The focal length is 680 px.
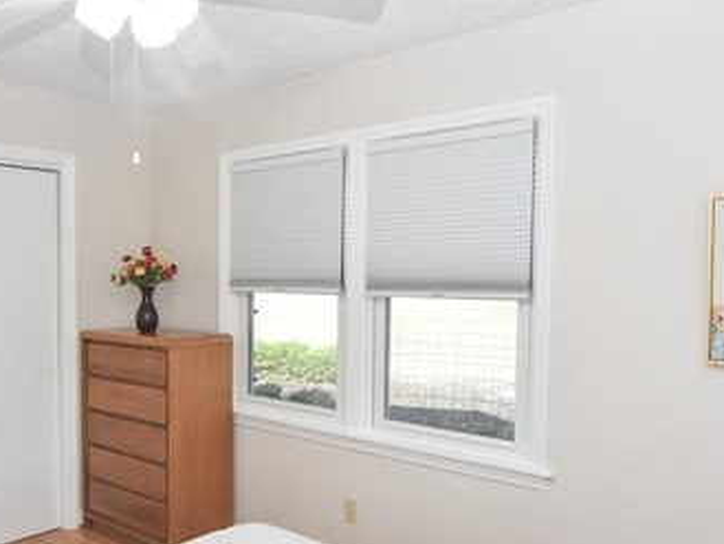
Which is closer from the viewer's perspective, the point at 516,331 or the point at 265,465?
the point at 516,331

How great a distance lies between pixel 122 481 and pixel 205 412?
1.99 ft

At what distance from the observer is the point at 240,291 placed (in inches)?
140

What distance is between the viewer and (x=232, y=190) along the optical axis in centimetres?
357

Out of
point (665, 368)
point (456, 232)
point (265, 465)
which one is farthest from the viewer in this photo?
point (265, 465)

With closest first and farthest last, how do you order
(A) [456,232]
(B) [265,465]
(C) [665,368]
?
(C) [665,368]
(A) [456,232]
(B) [265,465]

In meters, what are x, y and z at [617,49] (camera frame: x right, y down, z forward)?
(0.86, -0.75, 2.47)

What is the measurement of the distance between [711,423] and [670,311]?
378 mm

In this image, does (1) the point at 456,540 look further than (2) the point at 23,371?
No

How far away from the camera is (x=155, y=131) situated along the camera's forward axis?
3.94 metres

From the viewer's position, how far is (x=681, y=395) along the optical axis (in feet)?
7.66

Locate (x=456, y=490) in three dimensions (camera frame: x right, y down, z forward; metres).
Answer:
(0.37, 0.89, 2.77)

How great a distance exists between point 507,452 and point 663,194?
3.64ft

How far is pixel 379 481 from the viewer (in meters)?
2.98

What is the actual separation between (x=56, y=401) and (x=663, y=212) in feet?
10.2

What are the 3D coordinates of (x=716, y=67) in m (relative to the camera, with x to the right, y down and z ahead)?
(1.09, -0.63, 2.29)

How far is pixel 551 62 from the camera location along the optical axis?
2.60 m

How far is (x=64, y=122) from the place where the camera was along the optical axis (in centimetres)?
356

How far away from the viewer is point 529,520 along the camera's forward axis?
2594 mm

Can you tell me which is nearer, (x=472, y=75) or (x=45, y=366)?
(x=472, y=75)

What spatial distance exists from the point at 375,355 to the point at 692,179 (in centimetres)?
145

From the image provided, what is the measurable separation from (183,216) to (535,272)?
6.74 ft

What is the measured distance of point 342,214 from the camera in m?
3.16
